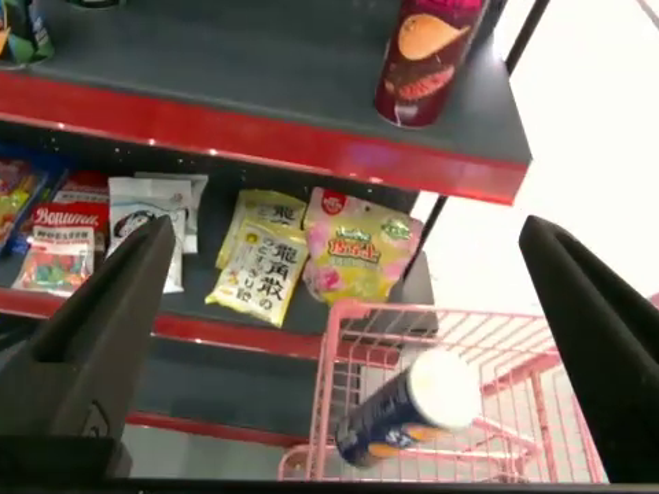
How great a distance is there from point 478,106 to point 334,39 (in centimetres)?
17.9

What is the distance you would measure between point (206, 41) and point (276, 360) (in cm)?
75.9

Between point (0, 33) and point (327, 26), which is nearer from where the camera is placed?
point (0, 33)

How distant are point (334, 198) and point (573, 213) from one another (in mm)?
1453

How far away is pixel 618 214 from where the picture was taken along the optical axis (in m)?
1.813

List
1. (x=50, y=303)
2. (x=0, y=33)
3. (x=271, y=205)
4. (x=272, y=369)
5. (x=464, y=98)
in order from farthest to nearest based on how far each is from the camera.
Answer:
(x=272, y=369)
(x=271, y=205)
(x=50, y=303)
(x=464, y=98)
(x=0, y=33)

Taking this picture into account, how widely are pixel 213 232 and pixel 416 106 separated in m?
0.504

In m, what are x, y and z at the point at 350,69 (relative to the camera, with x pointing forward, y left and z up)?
(0.478, -0.022, 0.186)

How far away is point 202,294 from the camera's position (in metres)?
0.738

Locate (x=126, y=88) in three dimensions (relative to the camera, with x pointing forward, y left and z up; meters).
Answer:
(0.395, 0.179, 0.140)

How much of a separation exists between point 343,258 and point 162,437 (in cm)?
68.5

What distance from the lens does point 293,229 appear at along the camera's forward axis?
0.820 m

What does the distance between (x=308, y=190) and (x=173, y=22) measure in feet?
1.403

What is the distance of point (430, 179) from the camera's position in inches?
17.22

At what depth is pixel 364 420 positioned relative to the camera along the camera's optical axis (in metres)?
0.488

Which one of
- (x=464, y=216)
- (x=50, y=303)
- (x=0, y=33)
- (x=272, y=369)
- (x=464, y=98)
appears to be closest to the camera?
(x=0, y=33)

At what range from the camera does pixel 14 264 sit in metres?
0.714

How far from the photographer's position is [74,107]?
39.8cm

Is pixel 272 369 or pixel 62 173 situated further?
pixel 272 369

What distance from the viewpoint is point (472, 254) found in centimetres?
157.9

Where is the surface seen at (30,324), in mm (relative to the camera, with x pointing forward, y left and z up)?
(1008, 682, -178)

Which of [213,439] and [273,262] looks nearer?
[273,262]

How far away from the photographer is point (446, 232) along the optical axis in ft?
5.319
